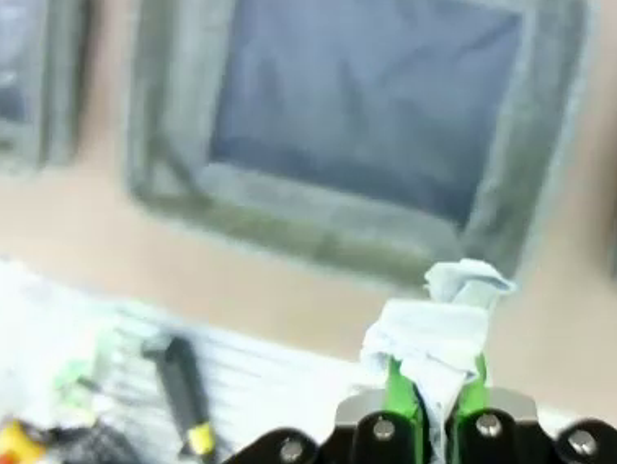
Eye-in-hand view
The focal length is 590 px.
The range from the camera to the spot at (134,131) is 16.2 inches.
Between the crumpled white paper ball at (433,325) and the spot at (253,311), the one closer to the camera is the crumpled white paper ball at (433,325).
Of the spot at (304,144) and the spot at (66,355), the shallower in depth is the spot at (304,144).
